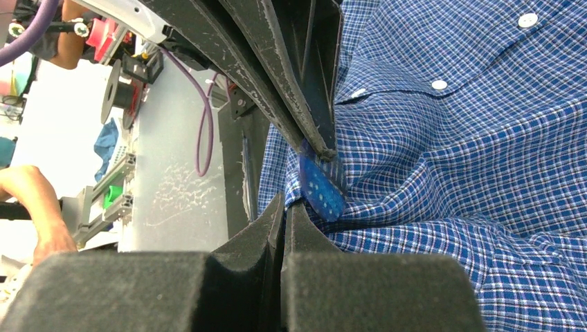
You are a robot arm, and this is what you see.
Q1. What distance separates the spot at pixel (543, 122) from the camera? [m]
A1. 0.22m

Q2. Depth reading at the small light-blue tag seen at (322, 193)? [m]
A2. 0.14m

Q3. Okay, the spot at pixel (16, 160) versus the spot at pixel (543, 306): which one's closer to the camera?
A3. the spot at pixel (543, 306)

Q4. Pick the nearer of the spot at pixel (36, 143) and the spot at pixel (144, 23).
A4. the spot at pixel (144, 23)

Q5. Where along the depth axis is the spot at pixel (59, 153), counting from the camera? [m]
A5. 2.05m

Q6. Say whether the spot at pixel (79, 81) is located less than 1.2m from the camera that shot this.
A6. no

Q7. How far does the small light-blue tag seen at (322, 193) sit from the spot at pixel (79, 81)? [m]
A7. 2.78m

